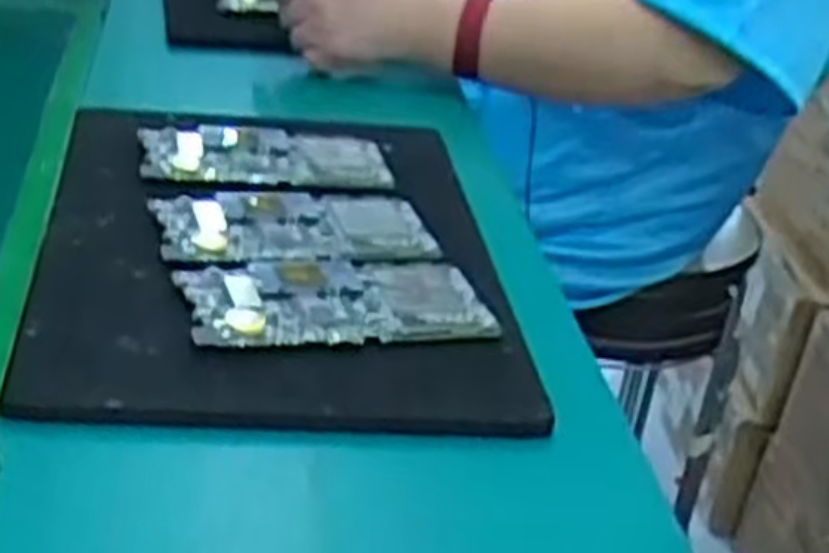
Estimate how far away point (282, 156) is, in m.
0.731
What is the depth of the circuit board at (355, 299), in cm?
59.7
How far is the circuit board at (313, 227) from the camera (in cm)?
65.8
